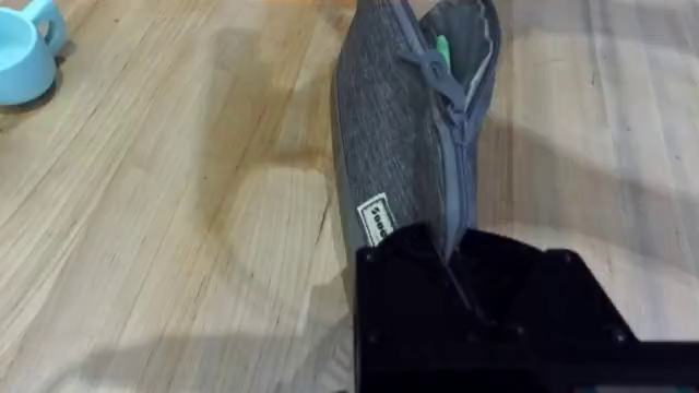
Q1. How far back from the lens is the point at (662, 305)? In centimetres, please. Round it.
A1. 28 cm

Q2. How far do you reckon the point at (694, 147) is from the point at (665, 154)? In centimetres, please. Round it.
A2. 4 cm

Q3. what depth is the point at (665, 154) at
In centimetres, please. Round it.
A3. 35 cm

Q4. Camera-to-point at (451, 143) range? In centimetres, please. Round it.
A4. 20 cm

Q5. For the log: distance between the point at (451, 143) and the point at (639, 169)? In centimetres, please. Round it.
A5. 24 cm

